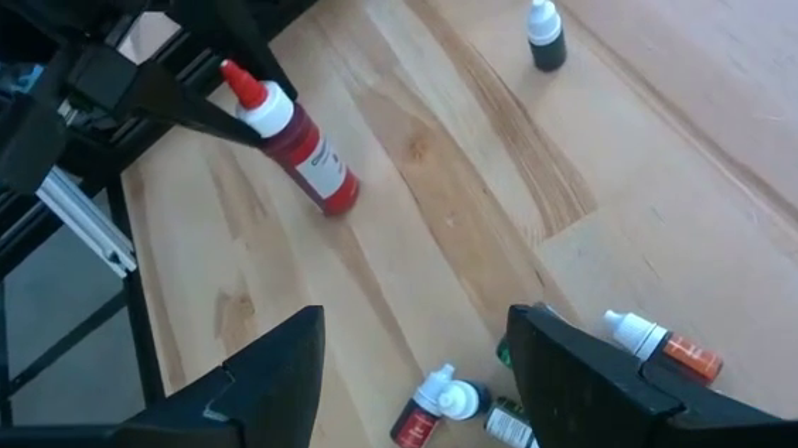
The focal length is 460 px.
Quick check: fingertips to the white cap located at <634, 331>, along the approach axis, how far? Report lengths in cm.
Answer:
8 centimeters
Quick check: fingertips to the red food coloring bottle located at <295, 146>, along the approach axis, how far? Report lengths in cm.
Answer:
16 centimeters
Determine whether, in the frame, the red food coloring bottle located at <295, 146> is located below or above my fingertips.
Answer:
above
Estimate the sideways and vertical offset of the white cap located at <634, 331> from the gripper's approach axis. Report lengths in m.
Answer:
right: 0.10 meters, then down: 0.05 meters
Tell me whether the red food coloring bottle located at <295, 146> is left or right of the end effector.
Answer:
left
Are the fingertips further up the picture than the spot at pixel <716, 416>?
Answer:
yes
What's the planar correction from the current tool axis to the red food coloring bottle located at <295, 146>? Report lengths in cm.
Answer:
left: 6 centimeters, then up: 2 centimeters
